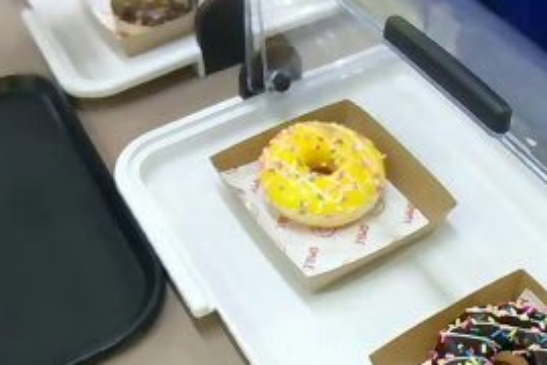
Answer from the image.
How far back from the lens is the yellow donut at [321, 169]?
A) 22 inches
B) 12 inches
Answer: A)
Hey, how wide's the yellow donut at [321, 169]?
A) 4 inches
B) 2 inches
Answer: A)
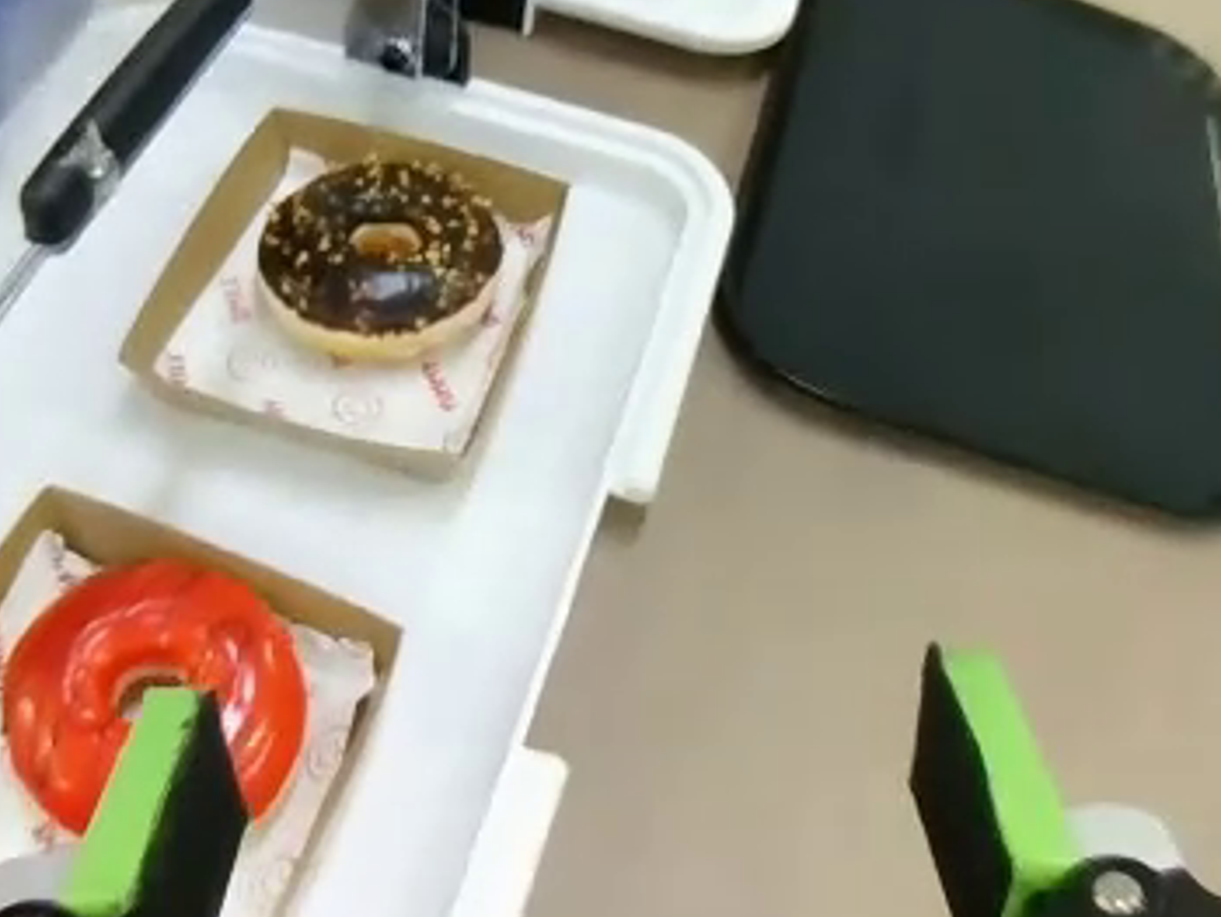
How far back from the lens is the red donut at [155, 622]?
A) 7 inches
B) 14 inches
C) 4 inches
D) 2 inches
Answer: B)
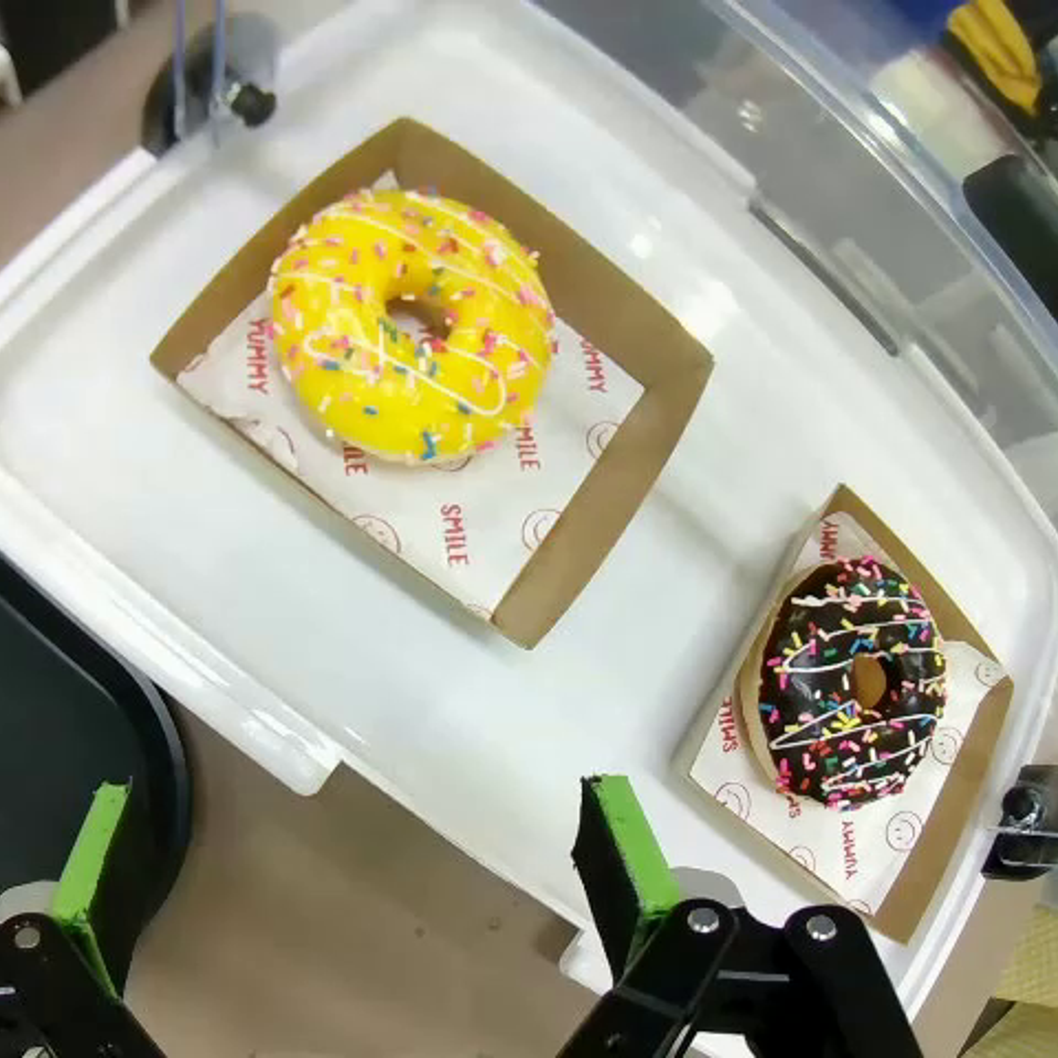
How far back from the lens is the donut at [430, 397]?
A) 9 inches
B) 20 inches
C) 43 inches
Answer: A)
